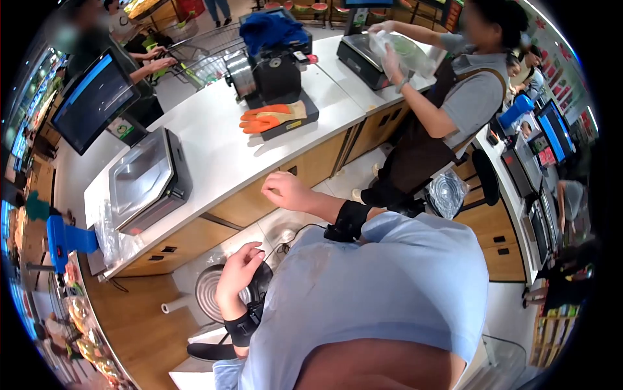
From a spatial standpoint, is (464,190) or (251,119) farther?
(464,190)

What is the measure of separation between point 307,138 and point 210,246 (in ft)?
3.632

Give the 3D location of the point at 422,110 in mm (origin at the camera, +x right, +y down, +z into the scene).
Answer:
(362, -237, 475)

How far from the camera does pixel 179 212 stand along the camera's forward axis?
0.701m

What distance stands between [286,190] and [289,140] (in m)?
0.382

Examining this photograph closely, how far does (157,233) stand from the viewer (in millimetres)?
682

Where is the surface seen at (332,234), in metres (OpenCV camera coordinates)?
(0.078, 0.103, 0.466)

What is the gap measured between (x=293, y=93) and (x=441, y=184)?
98.5 centimetres

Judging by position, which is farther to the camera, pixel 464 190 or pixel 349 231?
pixel 464 190

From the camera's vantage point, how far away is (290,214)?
1549 millimetres

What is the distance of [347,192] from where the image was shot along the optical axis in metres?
1.552

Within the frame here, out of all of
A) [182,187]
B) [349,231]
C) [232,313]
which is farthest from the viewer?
[182,187]

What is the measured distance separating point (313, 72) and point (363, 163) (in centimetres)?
94.6

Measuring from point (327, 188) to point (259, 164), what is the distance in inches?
36.15

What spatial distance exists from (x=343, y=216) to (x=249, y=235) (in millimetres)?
1143

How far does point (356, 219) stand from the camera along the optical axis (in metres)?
0.406

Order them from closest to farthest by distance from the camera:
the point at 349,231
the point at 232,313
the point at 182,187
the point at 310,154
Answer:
the point at 232,313 → the point at 349,231 → the point at 182,187 → the point at 310,154

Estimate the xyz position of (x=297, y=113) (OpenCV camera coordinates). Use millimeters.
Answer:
(-9, -289, 705)

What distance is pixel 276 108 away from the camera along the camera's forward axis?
70.9 cm

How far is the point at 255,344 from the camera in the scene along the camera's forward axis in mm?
241

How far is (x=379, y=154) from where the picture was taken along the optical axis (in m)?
1.607

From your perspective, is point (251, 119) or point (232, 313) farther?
point (251, 119)

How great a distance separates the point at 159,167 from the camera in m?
0.566
